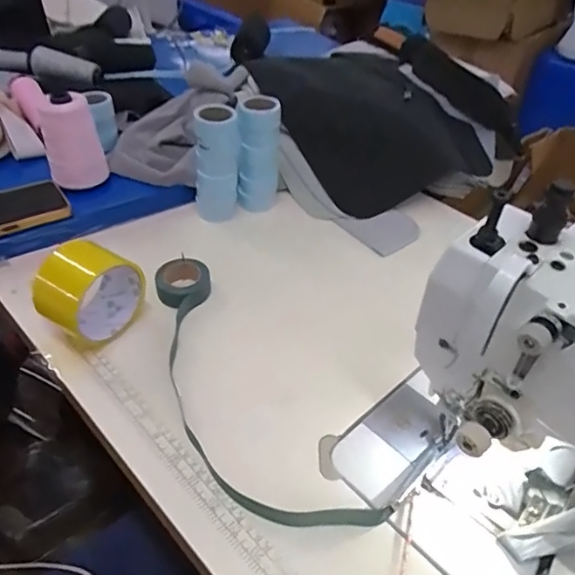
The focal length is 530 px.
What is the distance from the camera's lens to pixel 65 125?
25.44 inches

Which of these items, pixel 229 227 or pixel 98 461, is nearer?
pixel 229 227

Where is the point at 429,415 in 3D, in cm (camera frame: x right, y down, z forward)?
(12.8, 11.5, 47.2)

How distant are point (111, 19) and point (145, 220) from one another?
2.451 ft

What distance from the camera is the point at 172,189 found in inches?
27.59

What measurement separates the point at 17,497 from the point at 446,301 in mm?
981

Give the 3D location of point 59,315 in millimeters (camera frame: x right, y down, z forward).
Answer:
(-211, 26, 490)

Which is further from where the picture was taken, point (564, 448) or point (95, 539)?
point (95, 539)

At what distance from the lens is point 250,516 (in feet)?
1.322

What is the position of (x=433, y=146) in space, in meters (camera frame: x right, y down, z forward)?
(0.212, -0.206, 0.769)

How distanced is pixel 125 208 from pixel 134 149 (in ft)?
0.388

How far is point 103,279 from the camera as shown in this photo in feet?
1.818

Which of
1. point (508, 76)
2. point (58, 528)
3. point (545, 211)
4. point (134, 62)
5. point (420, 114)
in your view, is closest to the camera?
point (545, 211)

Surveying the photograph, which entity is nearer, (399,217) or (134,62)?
(399,217)

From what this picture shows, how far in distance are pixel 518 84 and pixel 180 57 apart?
196.4cm

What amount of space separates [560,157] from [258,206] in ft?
2.337

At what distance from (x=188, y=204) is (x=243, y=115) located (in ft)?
0.512

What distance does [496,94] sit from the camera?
2.729 ft

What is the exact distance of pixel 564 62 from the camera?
7.236 ft

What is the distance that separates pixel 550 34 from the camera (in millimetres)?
2363

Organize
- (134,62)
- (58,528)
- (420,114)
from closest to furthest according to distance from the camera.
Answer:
(420,114), (58,528), (134,62)

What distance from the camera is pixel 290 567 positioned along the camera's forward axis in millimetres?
375

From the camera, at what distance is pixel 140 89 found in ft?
3.338
